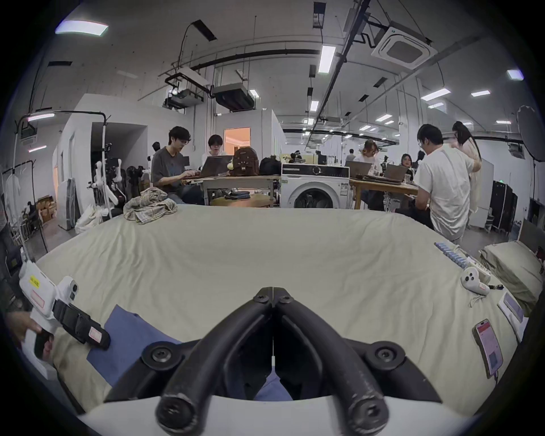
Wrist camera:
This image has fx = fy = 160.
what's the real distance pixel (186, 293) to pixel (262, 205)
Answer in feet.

4.5

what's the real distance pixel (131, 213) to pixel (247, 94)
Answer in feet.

18.4

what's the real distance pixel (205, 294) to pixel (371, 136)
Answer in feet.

28.9

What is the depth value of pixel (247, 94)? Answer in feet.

14.5

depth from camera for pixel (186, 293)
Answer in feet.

1.0

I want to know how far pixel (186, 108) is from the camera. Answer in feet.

15.6

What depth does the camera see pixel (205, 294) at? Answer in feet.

1.0

